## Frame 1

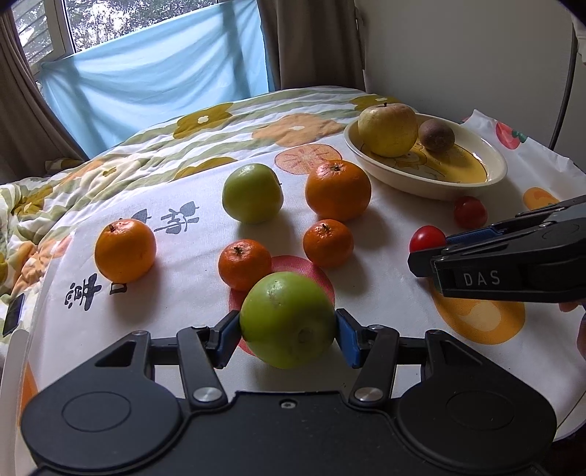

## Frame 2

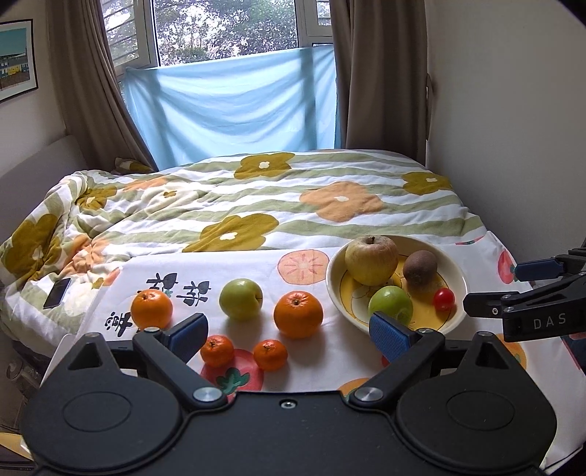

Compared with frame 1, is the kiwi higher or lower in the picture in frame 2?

Lower.

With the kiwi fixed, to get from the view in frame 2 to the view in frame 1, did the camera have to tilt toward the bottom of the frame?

Yes.

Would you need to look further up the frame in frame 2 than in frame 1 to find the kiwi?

No.

